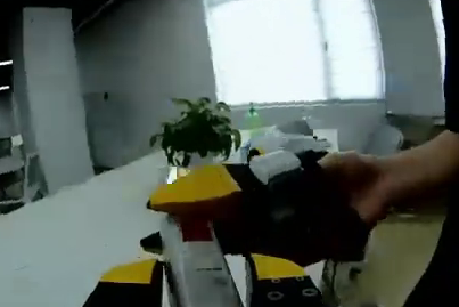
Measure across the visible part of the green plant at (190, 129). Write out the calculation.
True span ≈ 38.0 cm
Edge pixels: (150, 139), (230, 121)
Span in pixels = sqrt((230 - 150)^2 + (139 - 121)^2) = 82 px
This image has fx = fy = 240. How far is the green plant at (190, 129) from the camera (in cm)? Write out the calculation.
Distance = focal length * true span / span in pixels = 240 * 38.0 / 82 = 111.2 cm
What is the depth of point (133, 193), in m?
1.000
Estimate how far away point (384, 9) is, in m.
1.484
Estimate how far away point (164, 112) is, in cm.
301.2
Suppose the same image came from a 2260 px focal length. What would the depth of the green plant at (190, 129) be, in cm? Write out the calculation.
Distance = focal length * true span / span in pixels = 2260 * 38.0 / 82 = 1047.3 cm
